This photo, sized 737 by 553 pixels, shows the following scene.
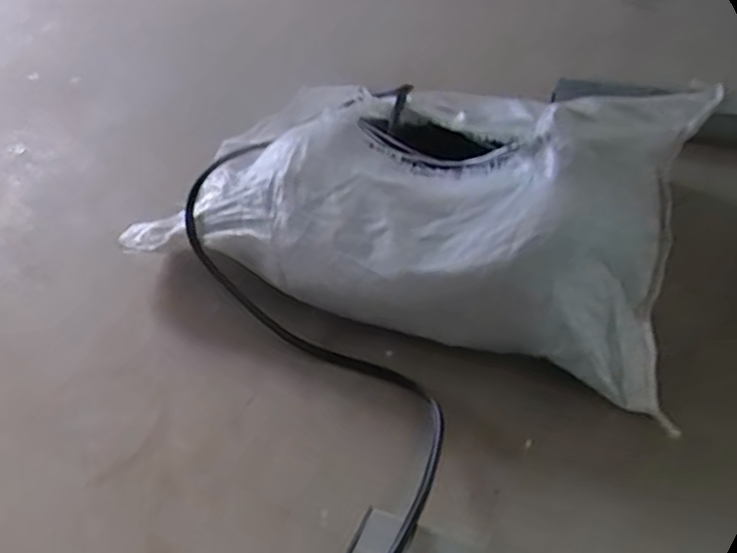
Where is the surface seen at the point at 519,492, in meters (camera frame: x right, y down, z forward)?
(0.129, 0.185, 0.578)

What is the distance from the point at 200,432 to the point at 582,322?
0.383 m

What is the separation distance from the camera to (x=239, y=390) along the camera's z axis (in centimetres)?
69.0

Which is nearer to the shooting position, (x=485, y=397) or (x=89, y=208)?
(x=485, y=397)

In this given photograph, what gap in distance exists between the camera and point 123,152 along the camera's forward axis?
45.84 inches

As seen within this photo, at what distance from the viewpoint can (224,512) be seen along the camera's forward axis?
1.990 ft

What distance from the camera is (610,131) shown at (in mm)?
703

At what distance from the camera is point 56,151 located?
1120 millimetres

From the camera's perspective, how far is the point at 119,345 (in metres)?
0.743

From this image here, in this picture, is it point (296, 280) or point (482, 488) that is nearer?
point (482, 488)

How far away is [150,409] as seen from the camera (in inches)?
27.32

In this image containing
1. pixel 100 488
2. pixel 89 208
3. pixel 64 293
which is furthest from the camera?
pixel 89 208

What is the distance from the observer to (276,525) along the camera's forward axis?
1.929ft

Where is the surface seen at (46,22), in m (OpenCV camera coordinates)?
(-0.684, -0.539, 1.433)

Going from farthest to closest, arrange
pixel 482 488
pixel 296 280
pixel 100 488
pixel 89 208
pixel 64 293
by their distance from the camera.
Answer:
pixel 89 208 → pixel 64 293 → pixel 296 280 → pixel 100 488 → pixel 482 488

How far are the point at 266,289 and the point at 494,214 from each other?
260 millimetres

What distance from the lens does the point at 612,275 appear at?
63.6cm

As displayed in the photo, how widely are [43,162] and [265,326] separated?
59.3 cm

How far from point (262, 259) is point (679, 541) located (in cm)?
47.1

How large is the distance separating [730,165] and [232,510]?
69.4cm

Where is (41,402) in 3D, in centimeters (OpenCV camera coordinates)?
(-34.5, 13.3, 71.0)

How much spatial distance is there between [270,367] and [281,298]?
7.9 centimetres
